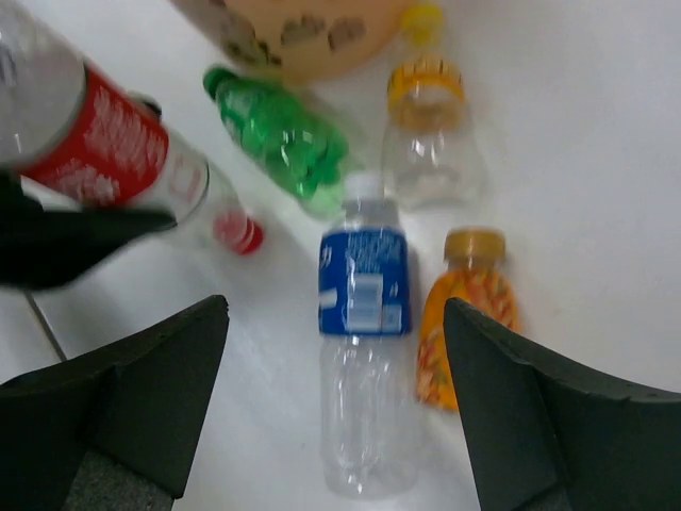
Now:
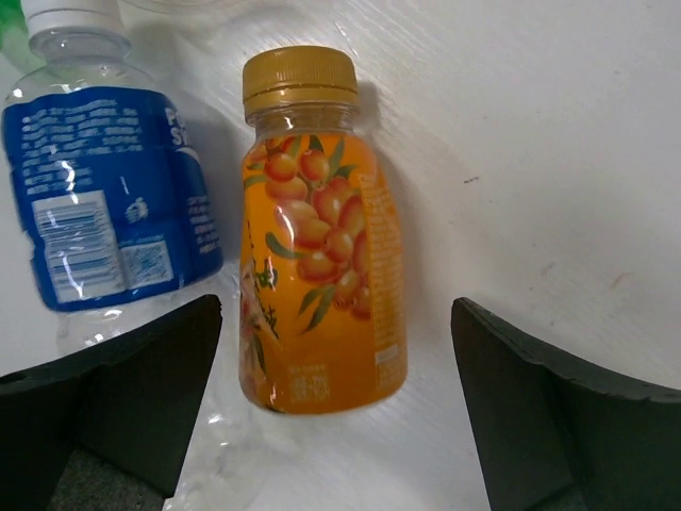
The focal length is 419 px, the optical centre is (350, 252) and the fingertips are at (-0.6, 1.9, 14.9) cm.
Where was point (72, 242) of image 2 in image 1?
[362, 300]
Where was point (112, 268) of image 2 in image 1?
[377, 317]
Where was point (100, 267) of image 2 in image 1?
[372, 316]
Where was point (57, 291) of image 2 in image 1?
[348, 324]
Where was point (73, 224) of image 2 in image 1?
[365, 290]
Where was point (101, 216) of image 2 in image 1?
[380, 288]
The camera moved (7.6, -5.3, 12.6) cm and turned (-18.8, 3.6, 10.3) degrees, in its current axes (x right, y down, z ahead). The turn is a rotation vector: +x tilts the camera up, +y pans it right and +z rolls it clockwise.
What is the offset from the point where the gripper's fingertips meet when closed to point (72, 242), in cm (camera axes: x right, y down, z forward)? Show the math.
In image 1: (362, 300)
Lens distortion: small
With the camera's turn undone = (362, 300) rotated by (18.8, -3.6, -10.3) degrees = (331, 161)
Disparity in x = 331 - 72 = 259 px
Pixels from centre = 331 - 350 = -19 px
Depth = (focal length · move right - pixels from centre · move ahead) / disparity = (419 · 7.6 - (-19) · 12.6) / 259 = (3184.4 - (-239.4)) / 259 = 3423.8 / 259 = 13.2 cm
Right of the camera = (x - centre x) · depth / focal length = (72 - 350) · 13.2 / 419 = -8.8 cm
Down from the camera = (y - centre y) · depth / focal length = (242 - 252) · 13.2 / 419 = -0.3 cm
Offset = (right, down, depth) - fingertips = (-8.8, -0.3, 13.2) - (-0.6, 1.9, 14.9) = (-8.2, -2.2, -1.7) cm
Between the fingers? no
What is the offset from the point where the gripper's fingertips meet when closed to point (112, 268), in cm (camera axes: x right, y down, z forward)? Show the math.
In image 1: (377, 317)
Lens distortion: small
With the camera's turn undone = (377, 317) rotated by (18.8, -3.6, -10.3) degrees = (349, 175)
Disparity in x = 349 - 112 = 237 px
Pixels from centre = 349 - 350 = -1 px
Depth = (focal length · move right - pixels from centre · move ahead) / disparity = (419 · 7.6 - (-1) · 12.6) / 237 = (3184.4 - (-12.6)) / 237 = 3197 / 237 = 13.5 cm
Right of the camera = (x - centre x) · depth / focal length = (112 - 350) · 13.5 / 419 = -7.7 cm
Down from the camera = (y - centre y) · depth / focal length = (268 - 252) · 13.5 / 419 = 0.5 cm
Offset = (right, down, depth) - fingertips = (-7.7, 0.5, 13.5) - (-0.6, 1.9, 14.9) = (-7.1, -1.4, -1.4) cm
Between the fingers? no
